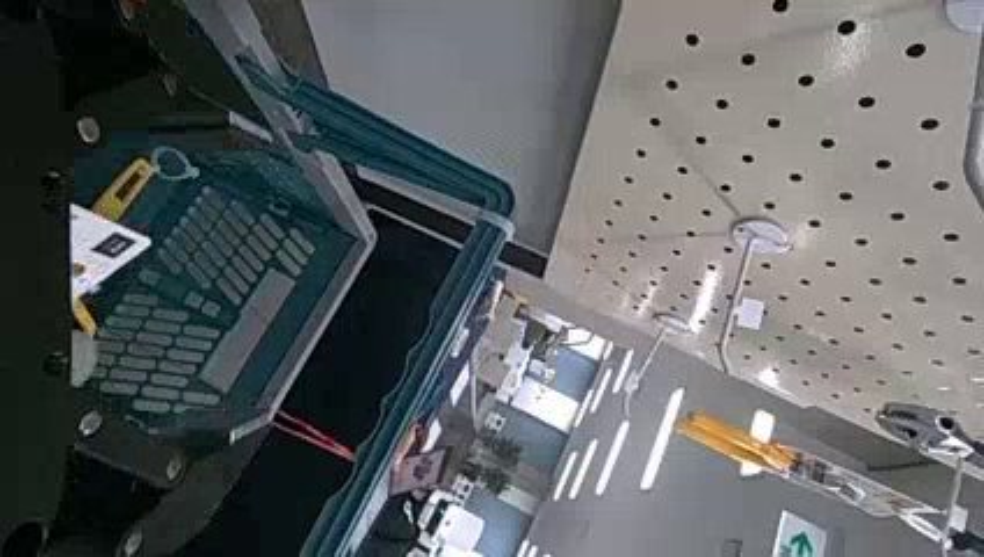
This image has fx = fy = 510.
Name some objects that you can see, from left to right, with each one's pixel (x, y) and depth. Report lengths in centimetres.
white paper card: [98, 247], 25.7 cm
yellow tool: [702, 428], 43.5 cm
white pegboard hook: [753, 235], 34.2 cm

